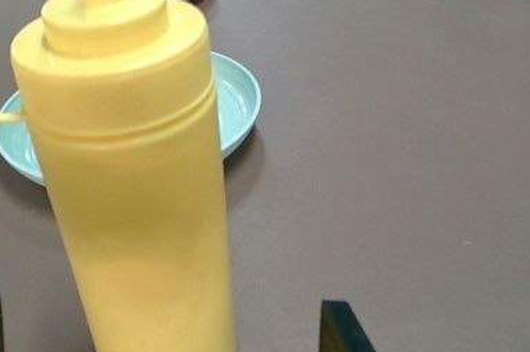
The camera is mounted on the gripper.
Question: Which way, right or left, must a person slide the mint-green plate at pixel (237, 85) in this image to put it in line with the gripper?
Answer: left

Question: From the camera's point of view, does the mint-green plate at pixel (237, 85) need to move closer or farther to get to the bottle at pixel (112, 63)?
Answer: closer

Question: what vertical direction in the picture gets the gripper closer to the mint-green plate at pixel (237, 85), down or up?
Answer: up

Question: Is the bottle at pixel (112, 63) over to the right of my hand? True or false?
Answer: false

